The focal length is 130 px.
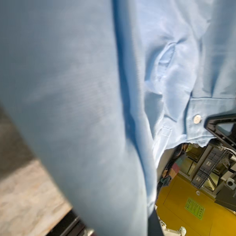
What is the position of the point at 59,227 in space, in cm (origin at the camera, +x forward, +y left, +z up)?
(14.4, 5.8, -10.5)

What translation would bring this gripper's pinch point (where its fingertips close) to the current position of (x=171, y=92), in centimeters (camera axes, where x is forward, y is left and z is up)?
(4.4, -4.4, 7.9)

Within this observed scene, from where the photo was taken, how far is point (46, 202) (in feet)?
0.379

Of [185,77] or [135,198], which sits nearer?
[135,198]

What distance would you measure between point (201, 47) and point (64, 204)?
0.204 metres

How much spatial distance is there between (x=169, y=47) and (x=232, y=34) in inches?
3.40

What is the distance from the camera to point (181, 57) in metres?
0.121

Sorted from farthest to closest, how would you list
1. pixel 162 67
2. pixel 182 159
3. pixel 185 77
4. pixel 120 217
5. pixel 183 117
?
pixel 182 159
pixel 183 117
pixel 185 77
pixel 162 67
pixel 120 217

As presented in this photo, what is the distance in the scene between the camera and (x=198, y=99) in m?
0.149

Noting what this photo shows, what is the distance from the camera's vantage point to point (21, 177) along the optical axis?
0.297 ft

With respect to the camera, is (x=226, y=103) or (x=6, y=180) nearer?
(x=6, y=180)

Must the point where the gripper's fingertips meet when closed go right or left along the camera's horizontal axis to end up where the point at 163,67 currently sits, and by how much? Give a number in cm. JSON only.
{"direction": "right", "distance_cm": 2.7}

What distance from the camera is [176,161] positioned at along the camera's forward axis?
2.188ft

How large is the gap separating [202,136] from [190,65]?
97mm

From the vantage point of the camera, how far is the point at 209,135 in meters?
0.174

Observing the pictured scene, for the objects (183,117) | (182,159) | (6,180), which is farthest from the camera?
(182,159)

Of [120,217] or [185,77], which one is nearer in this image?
[120,217]

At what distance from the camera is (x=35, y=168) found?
0.096 metres

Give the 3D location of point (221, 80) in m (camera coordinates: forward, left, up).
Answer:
(0.141, -0.123, 0.042)

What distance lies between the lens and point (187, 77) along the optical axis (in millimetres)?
135

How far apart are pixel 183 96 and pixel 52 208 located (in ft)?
0.539

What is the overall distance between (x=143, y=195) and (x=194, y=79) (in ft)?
0.426

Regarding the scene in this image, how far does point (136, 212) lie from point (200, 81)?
14.7cm

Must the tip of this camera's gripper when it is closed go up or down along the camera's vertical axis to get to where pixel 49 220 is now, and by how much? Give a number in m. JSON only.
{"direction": "down", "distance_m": 0.033}

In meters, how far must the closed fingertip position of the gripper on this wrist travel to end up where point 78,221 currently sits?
0.113

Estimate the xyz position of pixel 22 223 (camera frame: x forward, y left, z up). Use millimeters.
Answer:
(106, 68, -72)

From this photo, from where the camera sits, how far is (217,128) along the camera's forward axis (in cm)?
15.9
